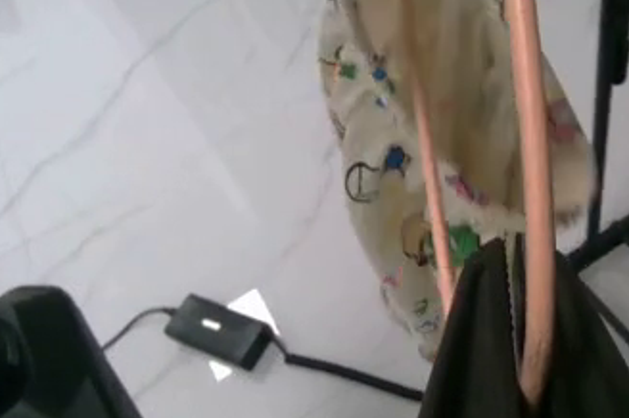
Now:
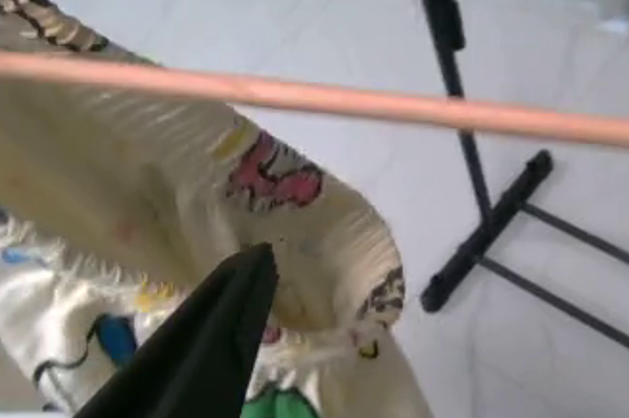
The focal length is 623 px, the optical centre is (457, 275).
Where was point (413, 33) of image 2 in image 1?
[578, 43]
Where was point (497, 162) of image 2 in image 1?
[620, 190]
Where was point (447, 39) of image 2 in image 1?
[610, 69]
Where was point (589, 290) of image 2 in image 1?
out of view
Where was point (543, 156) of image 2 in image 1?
out of view
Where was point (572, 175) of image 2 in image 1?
out of view
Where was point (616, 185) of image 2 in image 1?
out of view
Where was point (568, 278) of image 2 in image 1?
out of view
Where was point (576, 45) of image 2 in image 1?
out of view
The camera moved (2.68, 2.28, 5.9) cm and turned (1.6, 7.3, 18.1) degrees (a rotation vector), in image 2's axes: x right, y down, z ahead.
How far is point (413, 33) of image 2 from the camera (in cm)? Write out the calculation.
In image 1: (578, 43)
Lens distortion: small
With the camera's turn undone = (578, 43) rotated by (-1.6, -7.3, -18.1) degrees = (424, 51)
Parallax in y = 51 - 33 = 18 px
Pixels from centre = 51 - 275 = -224 px
Depth = (focal length * move down - pixels from centre * move ahead) / parallax = (623 * 2.28 - (-224) * 5.9) / 18 = (1420.44 - (-1321.6)) / 18 = 2742.04 / 18 = 152.3 cm
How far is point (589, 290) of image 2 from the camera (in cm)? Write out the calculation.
In image 1: out of view, so can't triangulate
Depth: about 112.3 cm
